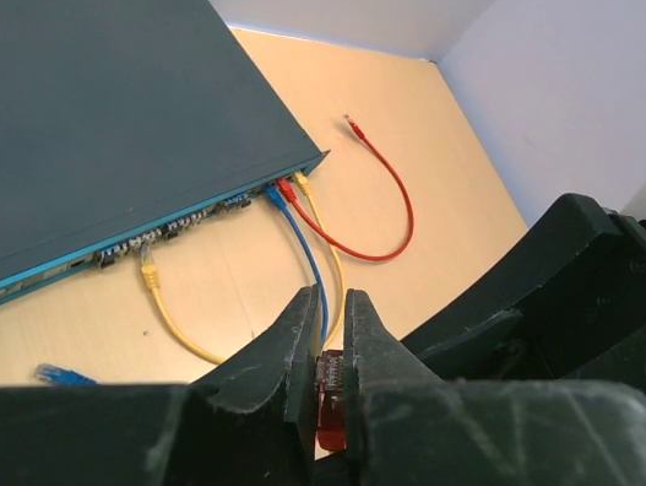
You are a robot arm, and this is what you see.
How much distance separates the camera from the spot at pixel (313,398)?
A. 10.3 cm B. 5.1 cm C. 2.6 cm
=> A
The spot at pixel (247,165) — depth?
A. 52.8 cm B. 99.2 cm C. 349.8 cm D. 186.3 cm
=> A
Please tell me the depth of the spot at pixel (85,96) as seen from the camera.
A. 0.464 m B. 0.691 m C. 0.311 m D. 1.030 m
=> A
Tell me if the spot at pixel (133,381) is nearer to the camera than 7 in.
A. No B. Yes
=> A
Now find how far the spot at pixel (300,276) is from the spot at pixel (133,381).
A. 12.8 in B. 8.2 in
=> B
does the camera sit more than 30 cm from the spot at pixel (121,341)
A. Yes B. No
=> A
